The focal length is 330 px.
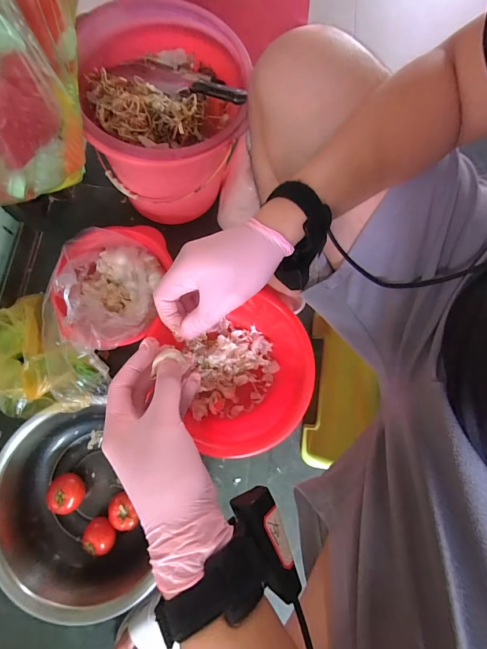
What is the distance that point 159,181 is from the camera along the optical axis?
60.1 centimetres

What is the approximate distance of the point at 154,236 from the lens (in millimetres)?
721

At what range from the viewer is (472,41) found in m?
0.29

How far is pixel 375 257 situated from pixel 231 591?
0.38m

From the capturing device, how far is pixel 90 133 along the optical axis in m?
0.49

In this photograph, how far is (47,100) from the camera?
1.077 ft

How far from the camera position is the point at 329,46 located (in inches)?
14.23

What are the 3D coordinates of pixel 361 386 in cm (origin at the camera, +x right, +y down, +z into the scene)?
(24.6, 12.9, 77.3)

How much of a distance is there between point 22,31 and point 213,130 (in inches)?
15.21

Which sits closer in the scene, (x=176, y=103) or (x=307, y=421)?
(x=176, y=103)

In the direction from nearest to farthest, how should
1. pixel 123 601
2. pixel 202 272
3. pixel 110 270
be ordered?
pixel 202 272 < pixel 123 601 < pixel 110 270

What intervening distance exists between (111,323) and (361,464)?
508 millimetres

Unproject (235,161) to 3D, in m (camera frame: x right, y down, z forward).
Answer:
(-0.023, -0.371, 0.721)

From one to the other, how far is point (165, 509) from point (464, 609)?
0.25m

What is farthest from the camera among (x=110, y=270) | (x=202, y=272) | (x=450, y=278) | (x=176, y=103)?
(x=110, y=270)

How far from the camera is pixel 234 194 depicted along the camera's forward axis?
0.75m

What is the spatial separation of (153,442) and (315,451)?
1.877 ft

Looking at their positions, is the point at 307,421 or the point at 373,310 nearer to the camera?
the point at 373,310

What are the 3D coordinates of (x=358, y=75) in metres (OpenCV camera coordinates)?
(0.123, -0.275, 0.360)

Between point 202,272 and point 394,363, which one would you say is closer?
point 202,272

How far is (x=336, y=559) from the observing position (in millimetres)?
379

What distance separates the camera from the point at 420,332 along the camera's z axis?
1.356ft

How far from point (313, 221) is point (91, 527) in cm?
72.7
